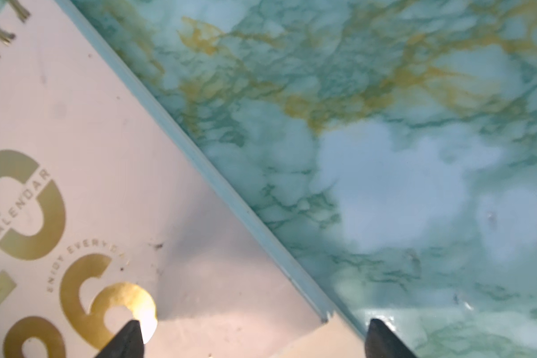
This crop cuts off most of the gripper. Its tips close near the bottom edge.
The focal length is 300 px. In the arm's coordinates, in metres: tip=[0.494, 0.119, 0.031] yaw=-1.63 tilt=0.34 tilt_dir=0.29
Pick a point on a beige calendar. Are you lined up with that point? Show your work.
Beige calendar: pixel (52, 217)
Going straight down, the gripper lands at: (249, 324)
Error right in the image ~ -0.070 m
Error up in the image ~ 0.032 m
Image right, in the arm's axes = (cos(yaw), sin(yaw)) = (cos(-1.63), sin(-1.63)) = (-0.059, -0.998)
Image up, in the arm's axes = (-sin(yaw), cos(yaw)) = (0.998, -0.059)
Move = error right * image right + error up * image up = -0.070 * (-0.059, -0.998) + 0.032 * (0.998, -0.059) = (0.036, 0.068) m
Goal = tip + move = (0.494, 0.119) + (0.036, 0.068) = (0.530, 0.187) m
Length of the move = sqrt(0.036**2 + 0.068**2) = 0.077 m
Lined up (within 0.02 m)? 0.077 >= 0.02, so no
